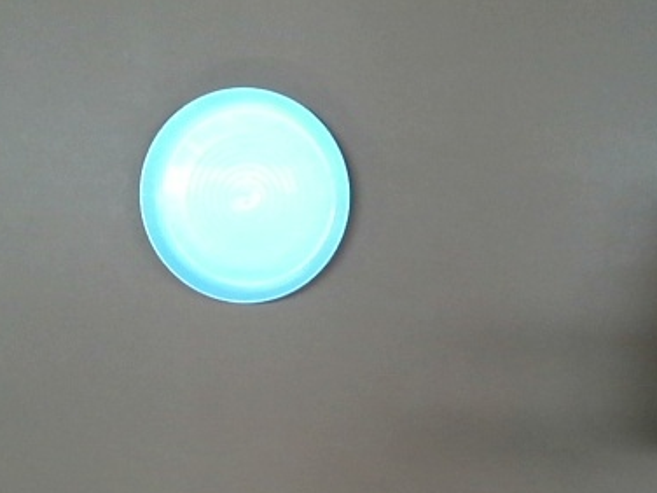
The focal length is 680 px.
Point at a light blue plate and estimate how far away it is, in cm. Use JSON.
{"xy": [243, 180], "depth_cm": 60.0}
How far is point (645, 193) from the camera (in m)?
0.594
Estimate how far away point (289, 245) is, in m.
0.608
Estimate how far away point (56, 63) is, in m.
0.598
